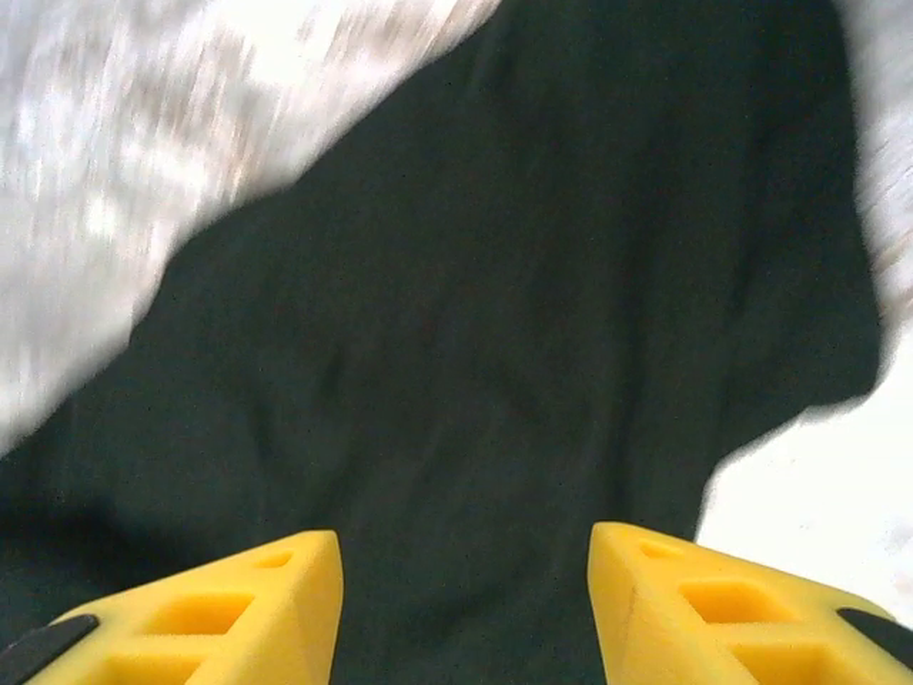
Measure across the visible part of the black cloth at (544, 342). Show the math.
Real size ≈ 38.0 cm
Endpoints: (131, 342), (879, 342)
Apparent size = 879 - 131 = 748 px
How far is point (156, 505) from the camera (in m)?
0.32
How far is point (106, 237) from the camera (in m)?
0.36
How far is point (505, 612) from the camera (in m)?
0.25
